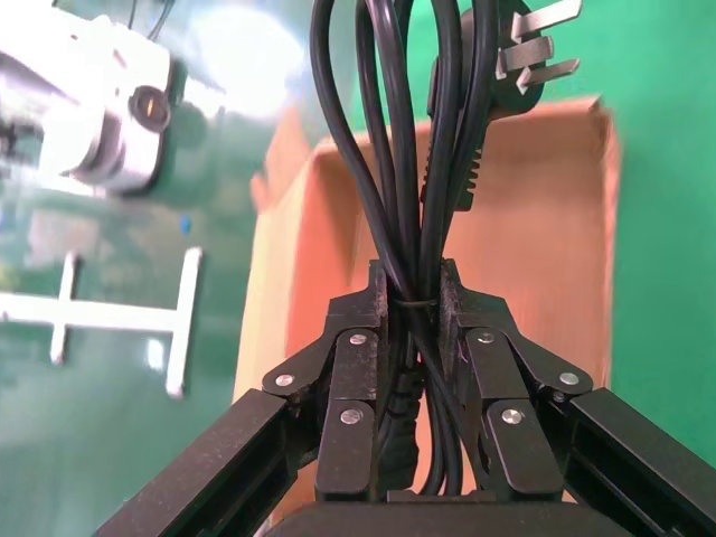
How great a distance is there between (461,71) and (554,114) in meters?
0.123

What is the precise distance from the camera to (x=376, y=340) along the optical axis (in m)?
0.118

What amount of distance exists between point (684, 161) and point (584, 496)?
7.60 inches

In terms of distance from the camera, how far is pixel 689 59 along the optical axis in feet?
0.750

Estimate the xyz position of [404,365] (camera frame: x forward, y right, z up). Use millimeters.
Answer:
(154, 15, -31)

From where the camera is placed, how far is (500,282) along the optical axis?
26.2 centimetres

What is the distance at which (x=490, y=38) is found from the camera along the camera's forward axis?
128mm

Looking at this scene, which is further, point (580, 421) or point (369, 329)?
point (369, 329)

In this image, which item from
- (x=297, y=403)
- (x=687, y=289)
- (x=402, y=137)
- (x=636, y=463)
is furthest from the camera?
(x=687, y=289)

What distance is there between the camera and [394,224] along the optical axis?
0.146 metres

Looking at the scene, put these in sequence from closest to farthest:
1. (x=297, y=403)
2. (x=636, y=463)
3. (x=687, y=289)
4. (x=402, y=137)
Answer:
(x=636, y=463), (x=297, y=403), (x=402, y=137), (x=687, y=289)

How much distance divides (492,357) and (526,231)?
0.543 feet

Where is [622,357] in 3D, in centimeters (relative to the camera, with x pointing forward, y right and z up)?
(22.7, 12.8, -4.3)

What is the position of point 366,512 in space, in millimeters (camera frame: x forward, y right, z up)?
(69, 1, -35)

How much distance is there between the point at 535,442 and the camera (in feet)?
0.277

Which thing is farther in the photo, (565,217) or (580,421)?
(565,217)

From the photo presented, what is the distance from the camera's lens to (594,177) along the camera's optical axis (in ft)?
0.793

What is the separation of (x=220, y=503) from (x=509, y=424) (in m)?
0.054

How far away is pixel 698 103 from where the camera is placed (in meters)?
0.223

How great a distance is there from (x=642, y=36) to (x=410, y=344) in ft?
0.704

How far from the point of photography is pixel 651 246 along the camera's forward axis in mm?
226

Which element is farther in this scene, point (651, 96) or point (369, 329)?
point (651, 96)

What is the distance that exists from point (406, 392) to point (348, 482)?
78mm
